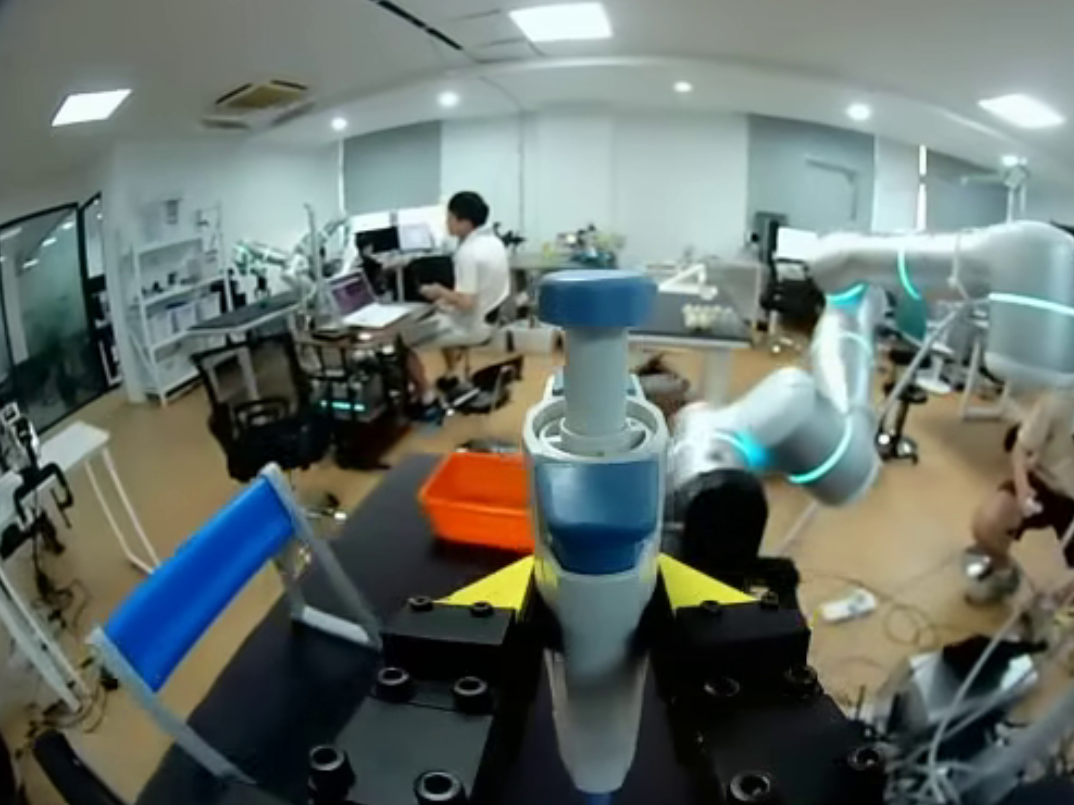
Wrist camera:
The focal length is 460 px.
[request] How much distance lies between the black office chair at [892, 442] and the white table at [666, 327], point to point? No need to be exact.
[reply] 168 cm
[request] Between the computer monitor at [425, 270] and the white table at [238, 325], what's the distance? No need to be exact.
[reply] 208 cm
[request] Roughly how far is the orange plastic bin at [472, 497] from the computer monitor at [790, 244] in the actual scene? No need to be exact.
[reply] 498 cm
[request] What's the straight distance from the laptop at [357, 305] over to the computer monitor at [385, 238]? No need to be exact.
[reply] 380 cm
